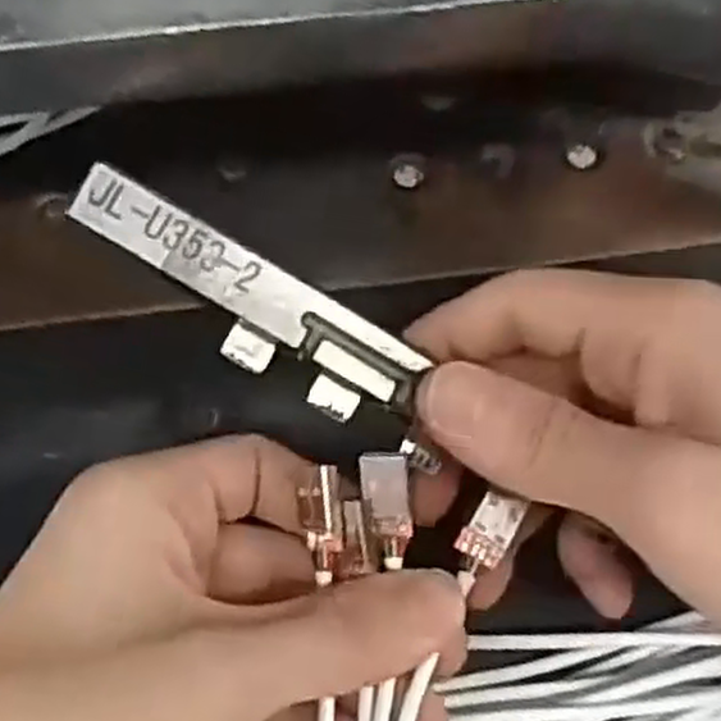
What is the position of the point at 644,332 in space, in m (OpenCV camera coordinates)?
(0.063, -0.006, 0.221)

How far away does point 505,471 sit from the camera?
0.735 ft

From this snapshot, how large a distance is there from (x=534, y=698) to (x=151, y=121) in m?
0.210

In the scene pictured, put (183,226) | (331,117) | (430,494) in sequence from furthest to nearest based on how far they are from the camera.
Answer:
(331,117), (430,494), (183,226)

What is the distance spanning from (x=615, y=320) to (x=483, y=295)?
3.6 centimetres

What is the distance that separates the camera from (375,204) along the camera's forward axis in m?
0.335

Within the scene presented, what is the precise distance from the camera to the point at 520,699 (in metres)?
0.262

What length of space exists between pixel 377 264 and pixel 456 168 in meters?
0.044

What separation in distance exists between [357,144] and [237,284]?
12.2cm

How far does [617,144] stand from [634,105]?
1.6cm

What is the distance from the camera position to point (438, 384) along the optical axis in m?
0.227

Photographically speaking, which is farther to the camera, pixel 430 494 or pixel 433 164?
pixel 433 164

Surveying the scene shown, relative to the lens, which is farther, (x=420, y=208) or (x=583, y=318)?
(x=420, y=208)

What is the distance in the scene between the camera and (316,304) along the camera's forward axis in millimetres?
235

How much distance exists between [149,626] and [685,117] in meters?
0.251

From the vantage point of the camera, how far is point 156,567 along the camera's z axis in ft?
0.706

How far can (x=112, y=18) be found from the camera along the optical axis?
8.14 inches

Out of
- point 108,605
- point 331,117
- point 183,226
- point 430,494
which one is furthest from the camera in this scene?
point 331,117

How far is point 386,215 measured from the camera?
0.334m

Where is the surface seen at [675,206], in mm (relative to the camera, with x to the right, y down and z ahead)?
(106, -52, 332)

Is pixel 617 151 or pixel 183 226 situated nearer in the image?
pixel 183 226

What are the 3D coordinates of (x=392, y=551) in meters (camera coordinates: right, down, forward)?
(0.008, 0.046, 0.243)

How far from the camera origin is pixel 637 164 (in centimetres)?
33.8
